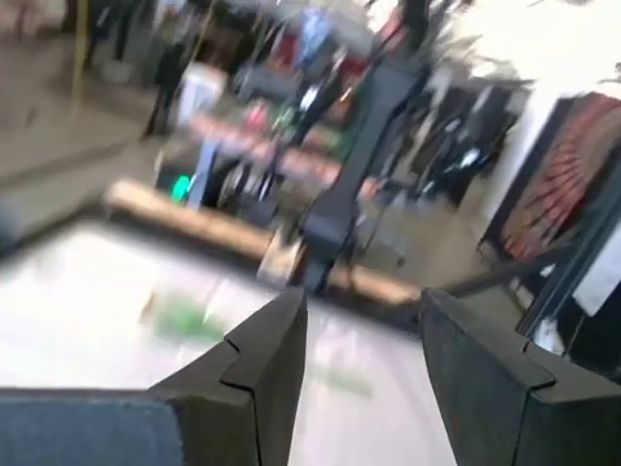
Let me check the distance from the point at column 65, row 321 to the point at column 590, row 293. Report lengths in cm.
approximately 283.2 centimetres
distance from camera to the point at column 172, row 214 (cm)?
approximately 76.9 centimetres
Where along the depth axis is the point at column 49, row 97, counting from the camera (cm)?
approximately 415.2 centimetres
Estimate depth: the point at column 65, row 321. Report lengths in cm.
approximately 46.0 centimetres
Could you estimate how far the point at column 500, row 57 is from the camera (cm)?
approximately 429.8 centimetres
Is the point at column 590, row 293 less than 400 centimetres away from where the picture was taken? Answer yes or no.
yes
